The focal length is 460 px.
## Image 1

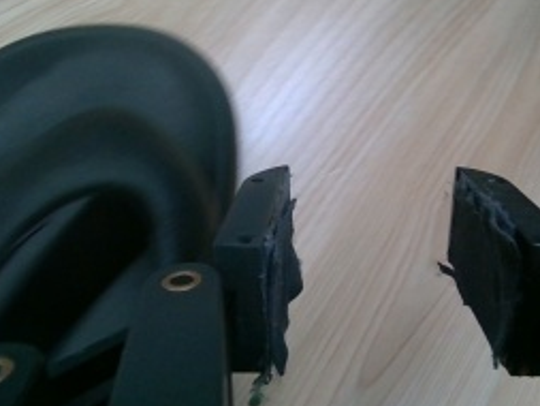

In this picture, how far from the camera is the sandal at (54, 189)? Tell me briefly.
Around 172 millimeters.

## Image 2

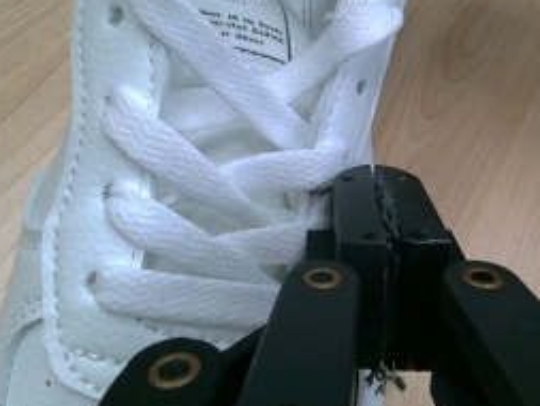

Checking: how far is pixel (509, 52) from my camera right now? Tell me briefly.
Roughly 244 millimeters.

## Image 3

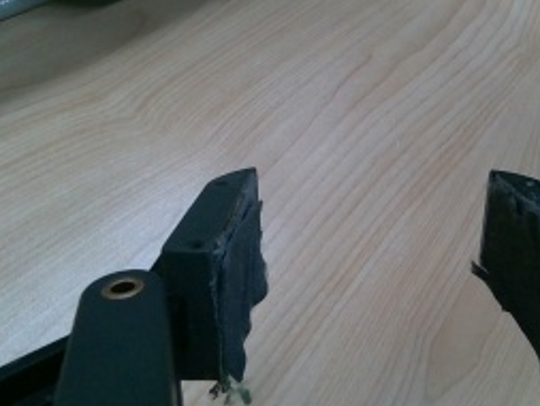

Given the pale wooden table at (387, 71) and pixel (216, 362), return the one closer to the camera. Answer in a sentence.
Pixel (216, 362) is nearer the lens.

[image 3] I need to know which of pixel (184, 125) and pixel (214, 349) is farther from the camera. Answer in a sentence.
Pixel (184, 125) is farther.

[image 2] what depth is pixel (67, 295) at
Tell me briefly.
Around 98 millimeters.

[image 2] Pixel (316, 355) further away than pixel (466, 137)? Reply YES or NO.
NO

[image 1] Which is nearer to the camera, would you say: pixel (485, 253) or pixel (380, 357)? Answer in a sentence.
Pretty sure it's pixel (485, 253).

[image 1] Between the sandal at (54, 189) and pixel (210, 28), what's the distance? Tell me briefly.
Estimated: 98 millimeters.

